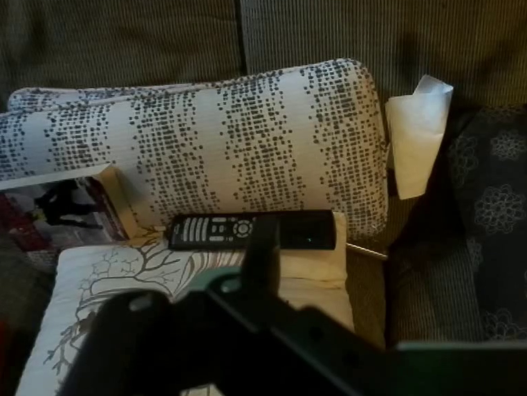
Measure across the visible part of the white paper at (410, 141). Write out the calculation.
Physical size ~ 19.7 cm
Endpoints: (399, 198), (423, 76)
Apparent size = sqrt((423 - 399)**2 + (198 - 76)**2) = 124 px
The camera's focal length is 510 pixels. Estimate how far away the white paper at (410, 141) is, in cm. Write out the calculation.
Depth = focal length * physical size / apparent size = 510 * 19.7 / 124 = 81.0 cm
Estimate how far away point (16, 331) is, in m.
0.76
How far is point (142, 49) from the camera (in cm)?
80.8
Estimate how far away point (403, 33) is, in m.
0.78
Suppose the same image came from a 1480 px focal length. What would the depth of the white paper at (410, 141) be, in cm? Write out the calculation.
Depth = focal length * physical size / apparent size = 1480 * 19.7 / 124 = 235.1 cm
